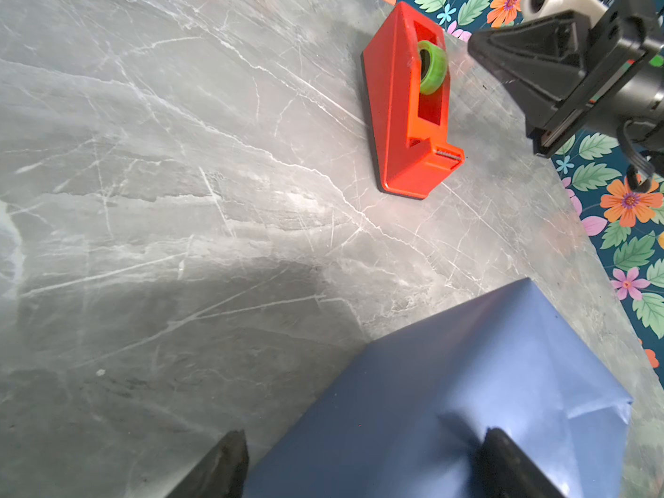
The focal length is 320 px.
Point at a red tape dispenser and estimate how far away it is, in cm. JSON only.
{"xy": [404, 57], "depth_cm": 30.5}
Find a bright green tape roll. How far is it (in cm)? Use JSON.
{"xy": [433, 55], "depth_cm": 30.6}
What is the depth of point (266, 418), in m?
0.186
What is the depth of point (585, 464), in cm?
10.8
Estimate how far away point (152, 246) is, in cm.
18.5
